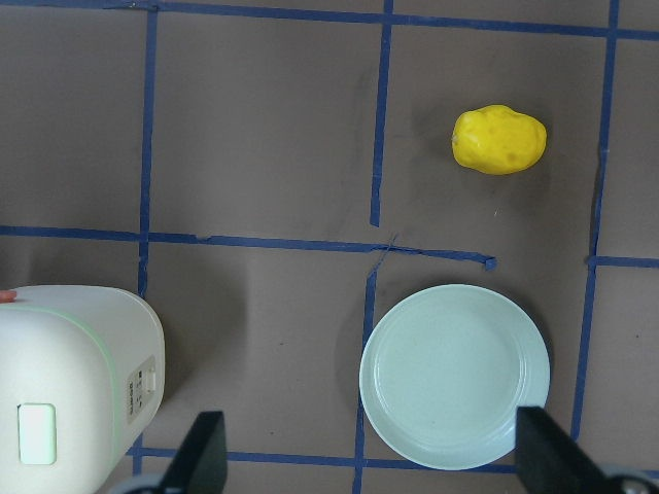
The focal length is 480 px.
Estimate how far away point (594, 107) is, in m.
0.503
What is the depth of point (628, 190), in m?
0.510
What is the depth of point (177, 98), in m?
0.499
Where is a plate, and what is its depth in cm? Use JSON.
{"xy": [456, 357], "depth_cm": 51.5}
